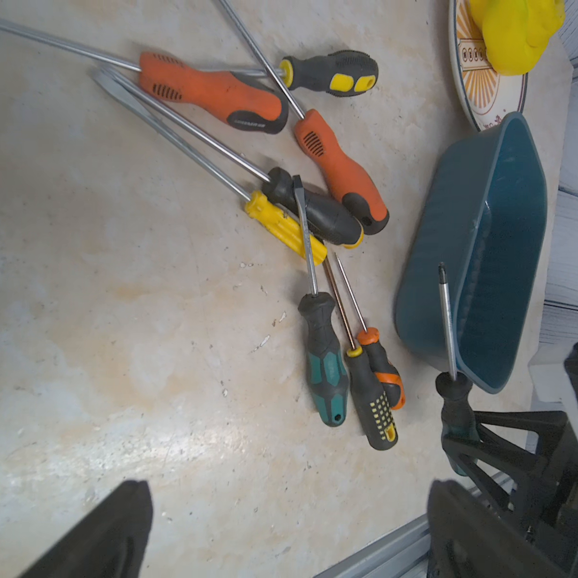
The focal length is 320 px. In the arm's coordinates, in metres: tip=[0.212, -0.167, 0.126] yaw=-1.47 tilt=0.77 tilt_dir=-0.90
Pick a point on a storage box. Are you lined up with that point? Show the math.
Storage box: at (431, 224)
Spot straight below the gripper: (151, 386)
Error right in the picture ≈ 0.246 m
Error up in the picture ≈ 0.102 m
Picture right, in the arm's axes = (cos(yaw), sin(yaw)) = (cos(-1.47), sin(-1.47)) = (0.101, -0.995)
Picture up, in the arm's axes = (-sin(yaw), cos(yaw)) = (0.995, 0.101)
Move = error right × picture right + error up × picture up = 0.246 × (0.101, -0.995) + 0.102 × (0.995, 0.101) = (0.126, -0.234) m
Goal = tip + move = (0.212, -0.167) + (0.126, -0.234) = (0.338, -0.401) m
Length of the move = √(0.126² + (-0.234)²) = 0.266 m
Lined up (within 0.02 m)? 0.266 ≥ 0.02, so no
